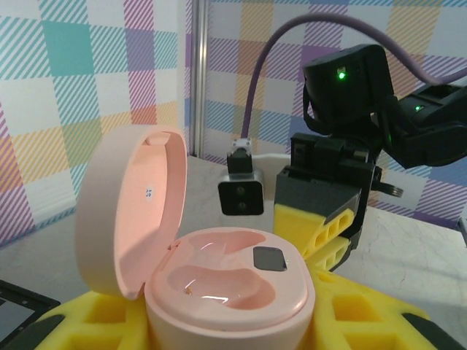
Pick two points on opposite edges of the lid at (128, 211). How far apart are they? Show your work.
True size ~ 3.7 cm
Endpoints: (111, 294), (147, 125)
Size in the image = sqrt((147 - 111)**2 + (294 - 125)**2) = 173 px
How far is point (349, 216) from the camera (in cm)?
19.4
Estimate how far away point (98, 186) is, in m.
0.05
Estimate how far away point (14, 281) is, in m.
0.41
